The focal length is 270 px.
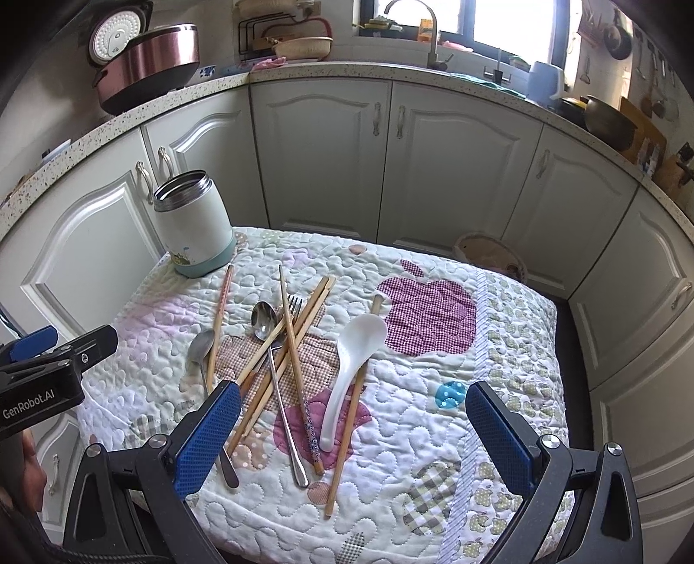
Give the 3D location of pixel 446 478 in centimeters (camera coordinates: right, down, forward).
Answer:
(8.7, 15.2, 19.2)

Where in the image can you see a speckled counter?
[303, 72]

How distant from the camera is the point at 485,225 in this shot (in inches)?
32.40

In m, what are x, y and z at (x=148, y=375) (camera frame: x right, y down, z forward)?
(-0.234, 0.078, 0.240)

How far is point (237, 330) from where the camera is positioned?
0.924 ft

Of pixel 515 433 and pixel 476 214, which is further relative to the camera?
pixel 476 214

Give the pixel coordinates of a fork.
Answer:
[295, 304]

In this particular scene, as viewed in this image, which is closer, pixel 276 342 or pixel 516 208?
pixel 276 342

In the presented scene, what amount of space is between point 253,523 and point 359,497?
0.095 m

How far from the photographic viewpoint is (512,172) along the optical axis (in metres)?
0.642

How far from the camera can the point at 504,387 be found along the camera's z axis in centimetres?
24.3

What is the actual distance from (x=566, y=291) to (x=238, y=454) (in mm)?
1286

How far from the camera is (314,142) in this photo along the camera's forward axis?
2.445ft

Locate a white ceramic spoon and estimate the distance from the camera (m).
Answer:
(356, 346), 0.271 m

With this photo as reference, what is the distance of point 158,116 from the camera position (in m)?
0.354

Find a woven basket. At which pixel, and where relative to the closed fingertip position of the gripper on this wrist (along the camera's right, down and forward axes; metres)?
(489, 257), offset (0.499, -0.214, 0.720)

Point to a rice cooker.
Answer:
[143, 65]

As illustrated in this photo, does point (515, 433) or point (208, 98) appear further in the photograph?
point (208, 98)

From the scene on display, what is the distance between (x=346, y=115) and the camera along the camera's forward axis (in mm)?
652

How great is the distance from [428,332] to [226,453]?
241 mm

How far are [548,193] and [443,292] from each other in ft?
2.353

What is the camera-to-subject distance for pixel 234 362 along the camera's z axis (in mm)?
257
